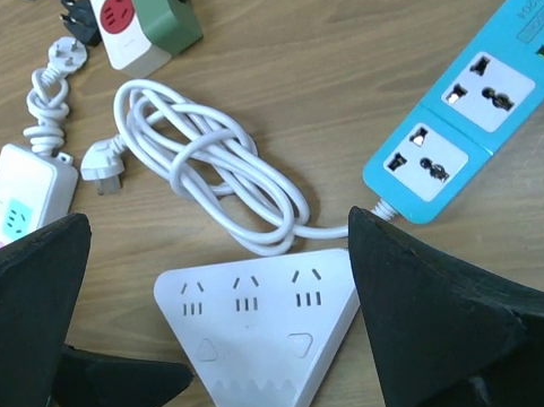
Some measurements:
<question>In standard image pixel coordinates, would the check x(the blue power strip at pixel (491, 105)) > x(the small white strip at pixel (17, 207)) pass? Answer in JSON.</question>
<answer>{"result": "yes"}</answer>
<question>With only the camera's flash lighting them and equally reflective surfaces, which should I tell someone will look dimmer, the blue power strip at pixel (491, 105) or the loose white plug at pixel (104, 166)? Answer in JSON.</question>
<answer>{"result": "the loose white plug"}</answer>
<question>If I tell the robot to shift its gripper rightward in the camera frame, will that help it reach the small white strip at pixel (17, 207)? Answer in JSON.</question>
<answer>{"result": "no"}</answer>
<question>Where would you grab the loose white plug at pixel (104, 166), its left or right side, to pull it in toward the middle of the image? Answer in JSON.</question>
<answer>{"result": "right"}</answer>
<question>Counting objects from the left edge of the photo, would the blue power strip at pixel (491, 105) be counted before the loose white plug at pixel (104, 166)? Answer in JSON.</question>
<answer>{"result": "no"}</answer>
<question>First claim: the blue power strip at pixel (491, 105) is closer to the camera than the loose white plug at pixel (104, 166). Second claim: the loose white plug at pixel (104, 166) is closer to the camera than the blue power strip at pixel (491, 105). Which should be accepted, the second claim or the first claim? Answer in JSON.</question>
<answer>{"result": "the first claim"}</answer>
